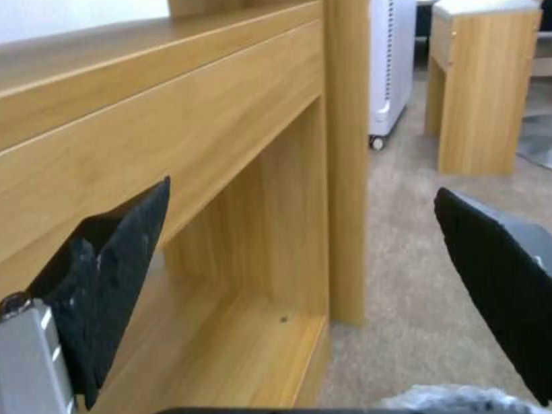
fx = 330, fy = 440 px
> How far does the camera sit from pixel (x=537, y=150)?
111.9 centimetres.
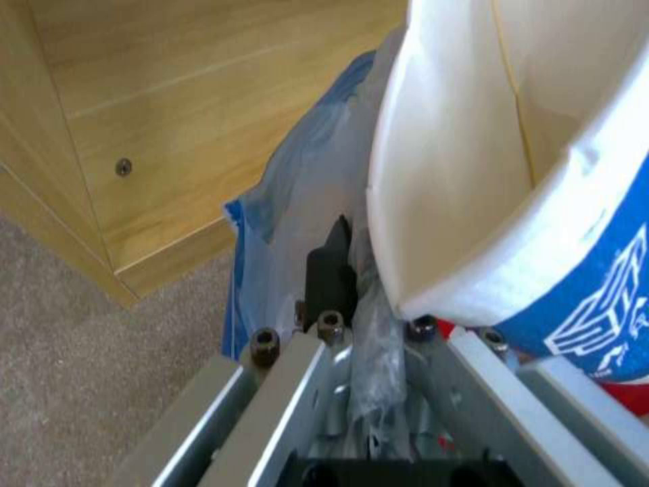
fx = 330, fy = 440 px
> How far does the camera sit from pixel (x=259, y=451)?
6.3 centimetres.
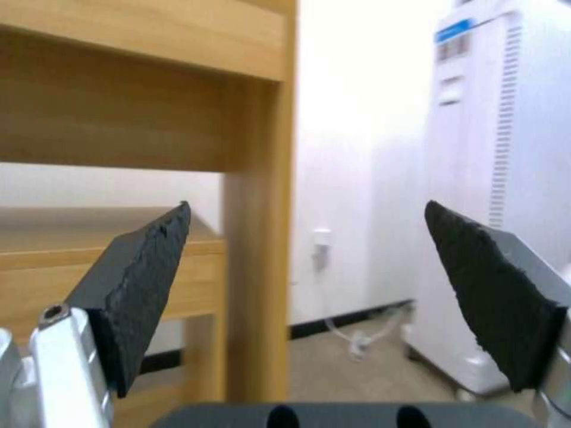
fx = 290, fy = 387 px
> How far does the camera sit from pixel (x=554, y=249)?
103.0 centimetres.
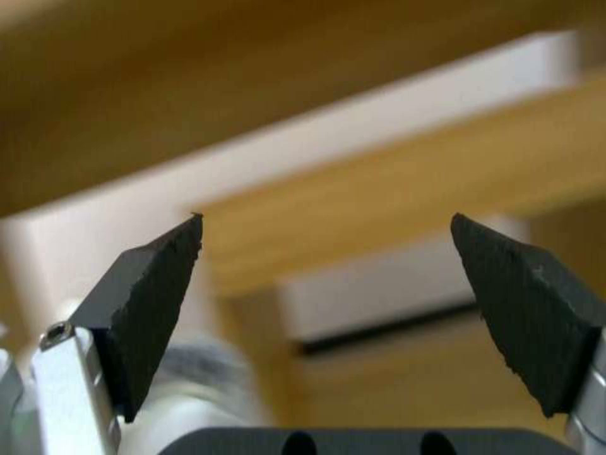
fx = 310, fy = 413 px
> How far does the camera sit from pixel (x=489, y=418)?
53.4 centimetres.
